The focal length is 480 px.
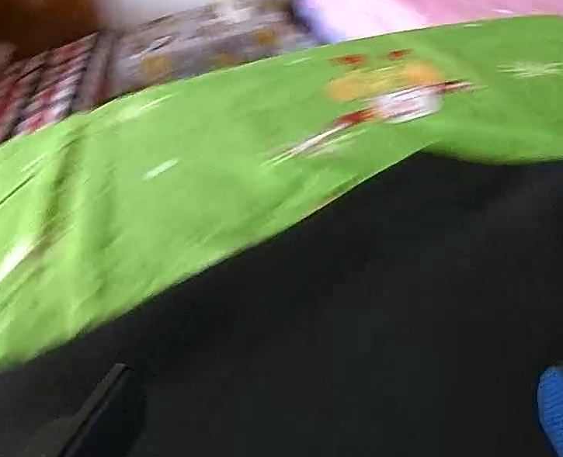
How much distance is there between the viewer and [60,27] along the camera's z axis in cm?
131.9

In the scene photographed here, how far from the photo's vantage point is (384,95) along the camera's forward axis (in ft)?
1.249

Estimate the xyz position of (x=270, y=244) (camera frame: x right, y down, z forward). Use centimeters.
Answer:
(-0.5, 0.8, 23.6)

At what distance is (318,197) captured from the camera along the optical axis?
0.953ft

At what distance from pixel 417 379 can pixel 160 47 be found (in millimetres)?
1205

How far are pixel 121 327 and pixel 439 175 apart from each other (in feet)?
0.586

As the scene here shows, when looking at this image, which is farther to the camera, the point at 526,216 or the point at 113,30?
the point at 113,30

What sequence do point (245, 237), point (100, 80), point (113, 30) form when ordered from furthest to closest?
point (113, 30)
point (100, 80)
point (245, 237)

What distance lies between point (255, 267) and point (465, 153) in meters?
0.170

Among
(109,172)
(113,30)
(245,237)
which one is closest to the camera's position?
(245,237)

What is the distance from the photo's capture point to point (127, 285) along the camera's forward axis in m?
0.261

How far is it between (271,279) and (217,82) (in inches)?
11.50

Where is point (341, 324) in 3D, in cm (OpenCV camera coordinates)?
(2.6, 4.2, 20.6)

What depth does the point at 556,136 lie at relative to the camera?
30.3cm

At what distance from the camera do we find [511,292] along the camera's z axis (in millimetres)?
198

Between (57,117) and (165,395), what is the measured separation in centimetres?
92.4

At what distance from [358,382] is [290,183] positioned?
15.3 cm

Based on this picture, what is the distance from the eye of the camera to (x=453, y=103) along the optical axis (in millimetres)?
357

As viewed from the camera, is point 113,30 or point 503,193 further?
point 113,30

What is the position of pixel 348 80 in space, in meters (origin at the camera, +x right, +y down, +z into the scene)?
(0.057, -0.132, 0.411)

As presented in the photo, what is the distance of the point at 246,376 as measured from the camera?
0.647 ft

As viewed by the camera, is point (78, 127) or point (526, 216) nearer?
point (526, 216)

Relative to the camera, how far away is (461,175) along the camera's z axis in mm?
240
